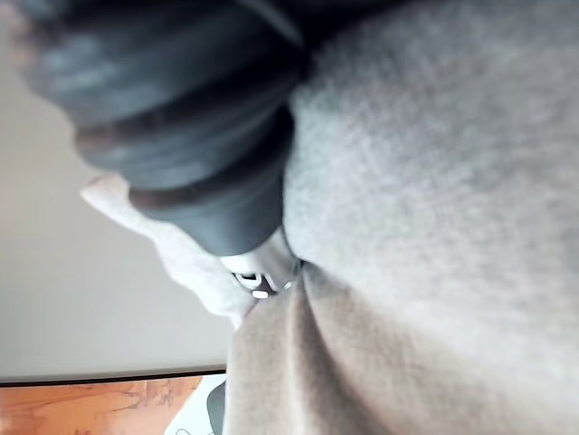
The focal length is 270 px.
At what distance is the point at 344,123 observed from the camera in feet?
0.212

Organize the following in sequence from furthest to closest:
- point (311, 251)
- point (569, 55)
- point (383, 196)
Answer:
point (311, 251) > point (383, 196) > point (569, 55)

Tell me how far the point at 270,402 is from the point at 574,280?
0.084 meters

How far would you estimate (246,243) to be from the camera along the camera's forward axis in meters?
0.082

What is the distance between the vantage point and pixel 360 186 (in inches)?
2.65

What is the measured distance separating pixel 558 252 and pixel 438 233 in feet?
0.063

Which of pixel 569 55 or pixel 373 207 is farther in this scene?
pixel 373 207

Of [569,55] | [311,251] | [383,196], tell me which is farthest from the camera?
[311,251]

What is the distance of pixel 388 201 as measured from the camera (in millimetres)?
64

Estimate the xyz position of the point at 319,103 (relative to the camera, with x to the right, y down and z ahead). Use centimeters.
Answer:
(0.9, -3.0, 6.7)

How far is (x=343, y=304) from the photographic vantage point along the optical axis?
0.082 metres

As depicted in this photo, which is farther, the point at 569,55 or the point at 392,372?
the point at 392,372

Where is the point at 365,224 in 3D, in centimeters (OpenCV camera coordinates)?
(2.1, -0.1, 7.0)

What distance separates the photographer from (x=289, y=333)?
0.088 metres

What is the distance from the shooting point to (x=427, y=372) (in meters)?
0.066

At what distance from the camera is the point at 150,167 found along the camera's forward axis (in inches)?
2.38

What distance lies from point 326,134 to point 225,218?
0.034m

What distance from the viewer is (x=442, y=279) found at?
0.060 m

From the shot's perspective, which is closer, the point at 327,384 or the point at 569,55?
the point at 569,55

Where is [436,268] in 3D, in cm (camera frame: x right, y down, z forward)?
(3.4, 0.9, 6.1)

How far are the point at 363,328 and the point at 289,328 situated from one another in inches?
0.94

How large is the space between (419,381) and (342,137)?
6.2cm
